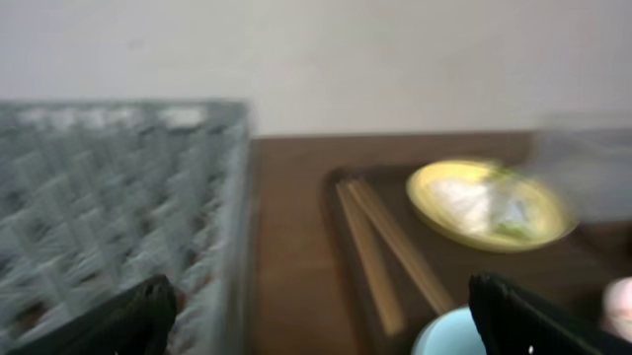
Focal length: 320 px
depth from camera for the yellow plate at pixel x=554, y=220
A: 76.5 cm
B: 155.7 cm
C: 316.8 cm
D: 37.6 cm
D
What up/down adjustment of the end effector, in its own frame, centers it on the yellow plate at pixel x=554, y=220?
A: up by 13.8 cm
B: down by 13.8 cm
B
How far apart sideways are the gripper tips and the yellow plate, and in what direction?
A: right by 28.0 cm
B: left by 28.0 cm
A
